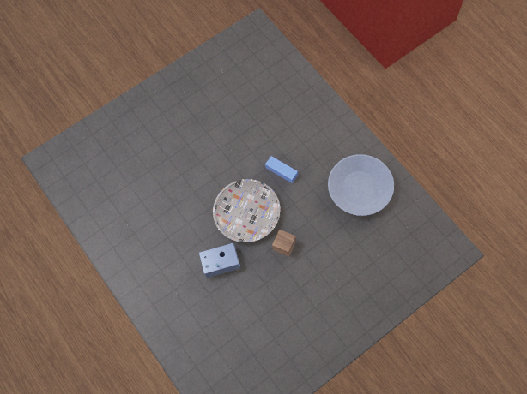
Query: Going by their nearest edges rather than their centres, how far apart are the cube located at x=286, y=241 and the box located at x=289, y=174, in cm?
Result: 12.0
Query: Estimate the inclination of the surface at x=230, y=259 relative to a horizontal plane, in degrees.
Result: 0
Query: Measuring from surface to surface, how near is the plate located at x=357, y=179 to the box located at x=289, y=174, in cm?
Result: 6.8
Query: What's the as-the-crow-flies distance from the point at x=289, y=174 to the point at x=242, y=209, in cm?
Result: 12.7
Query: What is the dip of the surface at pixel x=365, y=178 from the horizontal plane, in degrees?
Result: 0
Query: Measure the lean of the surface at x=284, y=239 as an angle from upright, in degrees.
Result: 90
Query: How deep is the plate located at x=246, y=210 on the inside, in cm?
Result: 1.4
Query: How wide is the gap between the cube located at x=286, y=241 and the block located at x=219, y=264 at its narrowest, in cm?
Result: 7.5
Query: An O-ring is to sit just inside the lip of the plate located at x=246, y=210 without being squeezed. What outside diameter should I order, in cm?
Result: 13.4
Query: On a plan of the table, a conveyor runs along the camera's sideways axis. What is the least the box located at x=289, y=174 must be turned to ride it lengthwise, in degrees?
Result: 34
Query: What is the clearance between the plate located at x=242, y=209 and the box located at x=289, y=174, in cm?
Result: 3.8
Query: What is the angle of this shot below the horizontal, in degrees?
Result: 68
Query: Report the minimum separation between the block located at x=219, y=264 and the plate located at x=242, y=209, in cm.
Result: 0.9
